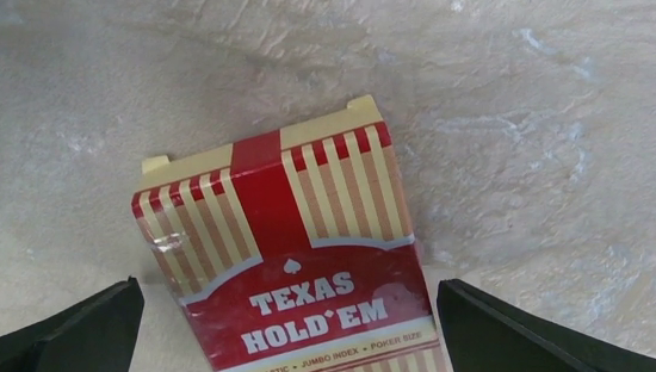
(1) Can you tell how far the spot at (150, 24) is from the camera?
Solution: Approx. 12.3cm.
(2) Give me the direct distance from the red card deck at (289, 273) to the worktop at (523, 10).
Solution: Approx. 9.0cm.
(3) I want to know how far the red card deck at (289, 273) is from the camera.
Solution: Approx. 13.6cm.
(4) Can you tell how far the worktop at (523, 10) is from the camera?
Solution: Approx. 13.2cm.
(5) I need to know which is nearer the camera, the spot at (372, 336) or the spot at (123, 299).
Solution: The spot at (123, 299).
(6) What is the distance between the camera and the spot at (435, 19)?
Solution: Approx. 13.1cm.
